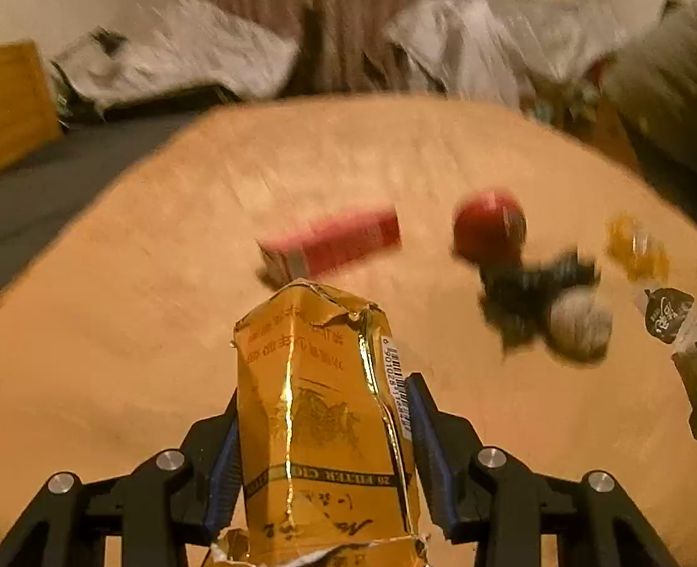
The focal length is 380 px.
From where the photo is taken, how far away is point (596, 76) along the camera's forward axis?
1.493 metres

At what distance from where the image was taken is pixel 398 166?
26.83 inches

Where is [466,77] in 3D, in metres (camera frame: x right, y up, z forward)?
(0.639, 1.103, 1.767)

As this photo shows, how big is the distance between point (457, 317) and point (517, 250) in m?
0.112

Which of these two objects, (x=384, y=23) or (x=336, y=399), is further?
(x=384, y=23)

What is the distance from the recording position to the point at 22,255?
45.4 centimetres

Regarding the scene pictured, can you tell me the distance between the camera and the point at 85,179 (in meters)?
0.746

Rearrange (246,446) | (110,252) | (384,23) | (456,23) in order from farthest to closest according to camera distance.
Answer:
(384,23) → (456,23) → (110,252) → (246,446)

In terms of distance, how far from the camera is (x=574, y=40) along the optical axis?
154.3cm

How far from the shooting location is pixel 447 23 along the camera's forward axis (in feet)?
5.916

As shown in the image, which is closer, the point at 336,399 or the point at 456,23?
the point at 336,399

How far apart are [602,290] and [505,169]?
15.59 inches

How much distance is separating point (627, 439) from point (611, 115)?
6.046 feet

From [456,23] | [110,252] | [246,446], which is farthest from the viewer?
[456,23]

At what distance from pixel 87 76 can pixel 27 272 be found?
168.9 cm

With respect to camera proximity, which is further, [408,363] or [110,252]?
[110,252]

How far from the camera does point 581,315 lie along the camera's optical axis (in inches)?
10.70

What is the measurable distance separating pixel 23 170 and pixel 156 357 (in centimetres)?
128.0

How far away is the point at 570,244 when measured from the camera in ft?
1.414

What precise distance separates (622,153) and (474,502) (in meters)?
1.919

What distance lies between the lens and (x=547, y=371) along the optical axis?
10.59 inches

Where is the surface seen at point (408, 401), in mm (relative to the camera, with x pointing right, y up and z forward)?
(17, -33, 102)

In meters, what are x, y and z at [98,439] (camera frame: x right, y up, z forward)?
(-0.179, -0.111, 0.214)
